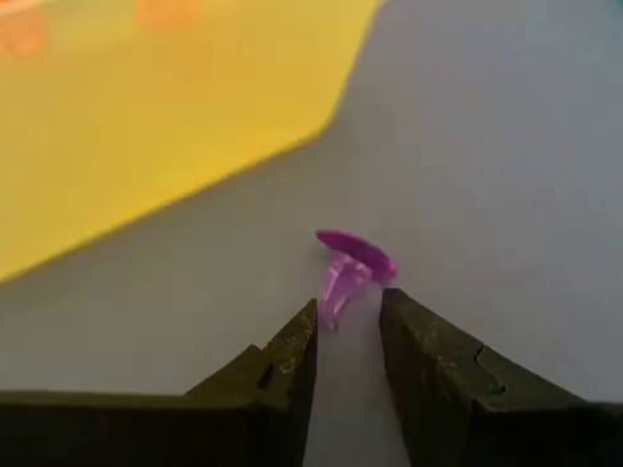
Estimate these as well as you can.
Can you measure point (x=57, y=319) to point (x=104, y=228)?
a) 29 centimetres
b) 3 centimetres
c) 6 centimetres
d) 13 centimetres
b) 3 centimetres

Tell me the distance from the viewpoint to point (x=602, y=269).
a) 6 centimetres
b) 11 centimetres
b) 11 centimetres

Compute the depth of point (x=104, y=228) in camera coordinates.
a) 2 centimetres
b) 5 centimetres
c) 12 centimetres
c) 12 centimetres

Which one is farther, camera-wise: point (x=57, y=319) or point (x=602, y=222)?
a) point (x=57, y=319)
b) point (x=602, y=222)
b) point (x=602, y=222)

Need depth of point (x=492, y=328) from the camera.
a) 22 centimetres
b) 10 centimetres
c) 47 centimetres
b) 10 centimetres

